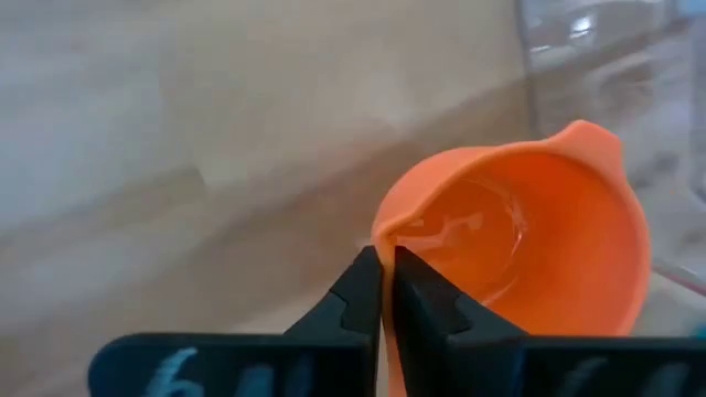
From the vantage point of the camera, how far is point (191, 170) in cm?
12.9

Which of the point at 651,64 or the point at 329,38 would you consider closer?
the point at 329,38

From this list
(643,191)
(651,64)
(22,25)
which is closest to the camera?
(22,25)

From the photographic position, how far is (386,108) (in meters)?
0.15

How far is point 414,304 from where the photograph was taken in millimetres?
75

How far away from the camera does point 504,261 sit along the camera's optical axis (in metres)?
0.14

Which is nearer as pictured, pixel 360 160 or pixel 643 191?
pixel 360 160

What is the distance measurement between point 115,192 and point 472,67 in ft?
0.49

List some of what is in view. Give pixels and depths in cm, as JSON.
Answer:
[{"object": "orange cup", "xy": [530, 236], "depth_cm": 13.3}]

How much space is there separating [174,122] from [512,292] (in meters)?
0.14

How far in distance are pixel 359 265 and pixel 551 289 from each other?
7.9cm

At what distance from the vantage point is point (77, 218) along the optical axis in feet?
0.40

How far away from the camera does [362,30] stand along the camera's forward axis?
0.450ft

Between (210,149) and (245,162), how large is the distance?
0.01 meters

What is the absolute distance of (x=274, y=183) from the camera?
140mm

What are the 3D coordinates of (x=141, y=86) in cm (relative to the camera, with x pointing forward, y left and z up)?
(11.8, 7.1, 3.8)

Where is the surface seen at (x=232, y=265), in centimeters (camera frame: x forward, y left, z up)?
(14.3, 4.9, -2.5)

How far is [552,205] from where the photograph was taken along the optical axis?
4.74 inches
